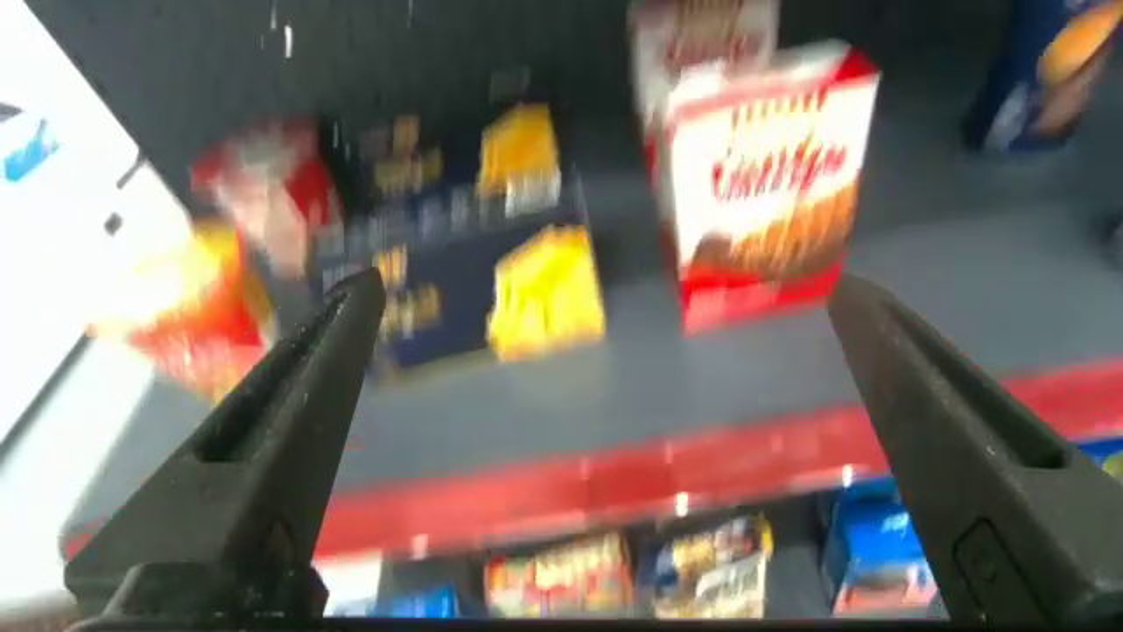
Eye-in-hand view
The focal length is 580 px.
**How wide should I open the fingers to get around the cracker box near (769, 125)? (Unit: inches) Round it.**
4 inches

